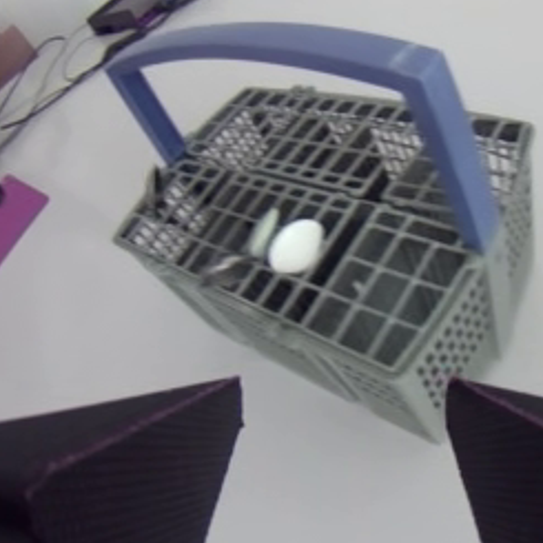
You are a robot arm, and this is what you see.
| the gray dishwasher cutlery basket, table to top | 21.4 cm |
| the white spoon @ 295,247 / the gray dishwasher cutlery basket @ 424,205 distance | 6.0 cm |
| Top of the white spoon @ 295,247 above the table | 14.0 cm |
